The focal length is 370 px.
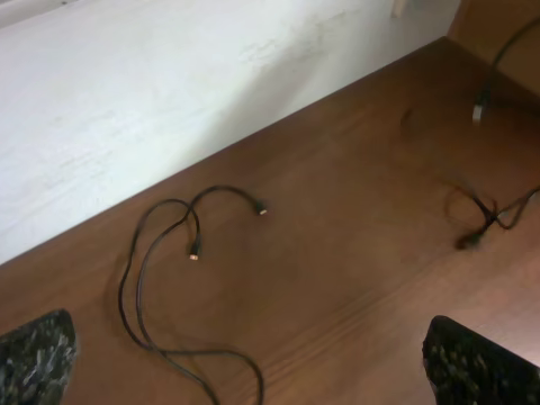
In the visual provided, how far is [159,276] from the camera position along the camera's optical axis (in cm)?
61.0

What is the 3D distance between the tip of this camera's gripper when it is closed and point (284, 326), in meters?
0.497

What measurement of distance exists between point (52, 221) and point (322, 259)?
1.546ft

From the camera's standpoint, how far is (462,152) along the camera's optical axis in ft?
2.431

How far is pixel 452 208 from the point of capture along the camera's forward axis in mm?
672

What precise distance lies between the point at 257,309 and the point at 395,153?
1.361 feet

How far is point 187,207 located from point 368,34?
0.506 meters

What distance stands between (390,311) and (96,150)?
528mm

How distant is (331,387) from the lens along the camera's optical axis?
520 millimetres

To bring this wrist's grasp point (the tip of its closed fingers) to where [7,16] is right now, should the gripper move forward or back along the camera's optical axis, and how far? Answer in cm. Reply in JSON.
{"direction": "forward", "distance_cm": 28.4}

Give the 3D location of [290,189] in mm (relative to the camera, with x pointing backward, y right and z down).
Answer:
(-699, 39, -24)

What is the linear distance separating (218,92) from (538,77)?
27.80 inches

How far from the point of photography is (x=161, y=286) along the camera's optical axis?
60.2 cm

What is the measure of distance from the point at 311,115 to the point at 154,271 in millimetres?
458

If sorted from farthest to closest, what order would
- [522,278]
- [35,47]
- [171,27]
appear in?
1. [522,278]
2. [171,27]
3. [35,47]

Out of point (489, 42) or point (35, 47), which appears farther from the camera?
point (489, 42)

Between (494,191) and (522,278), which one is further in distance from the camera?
(494,191)

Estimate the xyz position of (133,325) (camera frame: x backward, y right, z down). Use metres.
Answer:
(-0.567, -0.216, 0.195)

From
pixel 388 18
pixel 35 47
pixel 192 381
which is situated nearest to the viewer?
pixel 35 47

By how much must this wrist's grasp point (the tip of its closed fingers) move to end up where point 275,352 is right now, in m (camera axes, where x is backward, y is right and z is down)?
(-0.451, 0.011, 0.191)

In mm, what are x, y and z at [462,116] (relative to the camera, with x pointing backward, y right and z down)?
(-791, 411, -184)

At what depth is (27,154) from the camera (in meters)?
0.502

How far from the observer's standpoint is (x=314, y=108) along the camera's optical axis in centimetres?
81.0

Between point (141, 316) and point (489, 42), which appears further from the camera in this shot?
point (489, 42)

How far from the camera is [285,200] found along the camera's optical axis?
685 mm

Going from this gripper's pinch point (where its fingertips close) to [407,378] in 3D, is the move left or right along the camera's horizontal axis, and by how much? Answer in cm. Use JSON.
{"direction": "right", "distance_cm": 20.1}

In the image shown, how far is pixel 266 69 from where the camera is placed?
0.655m
